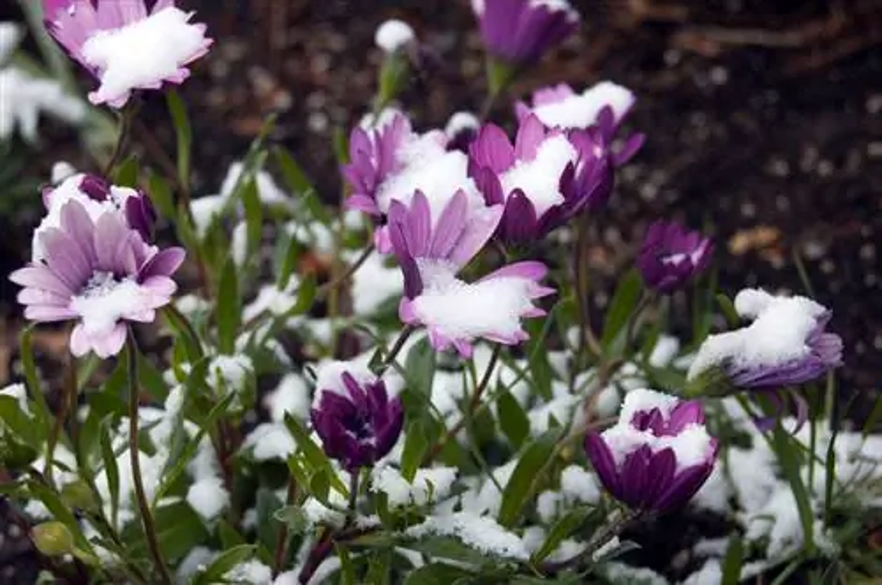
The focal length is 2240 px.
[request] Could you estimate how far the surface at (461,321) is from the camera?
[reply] The photo places the surface at (461,321) at a depth of 588 mm.
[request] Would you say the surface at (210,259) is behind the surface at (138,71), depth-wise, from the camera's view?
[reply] yes
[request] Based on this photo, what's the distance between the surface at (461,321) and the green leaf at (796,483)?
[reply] The distance separating the surface at (461,321) and the green leaf at (796,483) is roughly 173 mm.
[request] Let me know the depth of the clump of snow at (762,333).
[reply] The camera sees the clump of snow at (762,333) at a depth of 636 mm.
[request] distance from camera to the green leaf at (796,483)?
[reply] From the lens, the green leaf at (796,483) is about 713 mm away.
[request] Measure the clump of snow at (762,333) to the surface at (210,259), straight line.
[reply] The direct distance between the clump of snow at (762,333) and the surface at (210,259) works out to 233 mm.
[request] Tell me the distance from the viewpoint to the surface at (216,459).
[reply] The estimated depth of the surface at (216,459) from the camera is 765 mm.
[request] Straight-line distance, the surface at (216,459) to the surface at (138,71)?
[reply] The segment joining the surface at (216,459) and the surface at (138,71) has a length of 193 mm.
